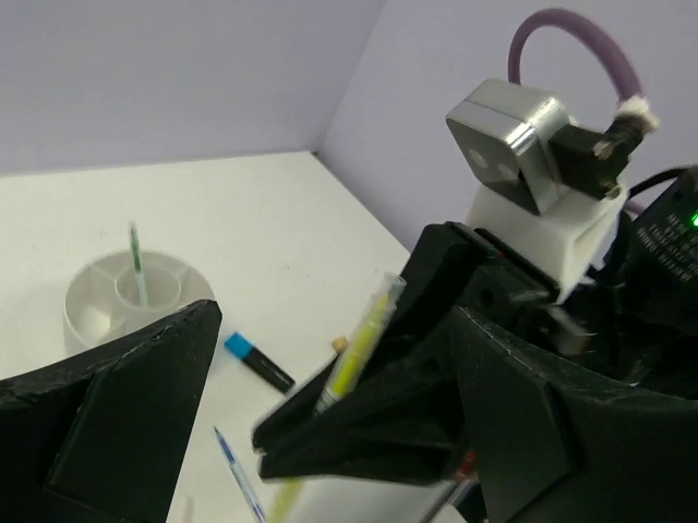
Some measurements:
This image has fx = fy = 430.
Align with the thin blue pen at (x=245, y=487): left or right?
left

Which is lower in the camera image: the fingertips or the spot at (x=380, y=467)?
the spot at (x=380, y=467)

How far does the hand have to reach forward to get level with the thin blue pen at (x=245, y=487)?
0.8 inches

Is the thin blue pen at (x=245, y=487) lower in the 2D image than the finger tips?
yes

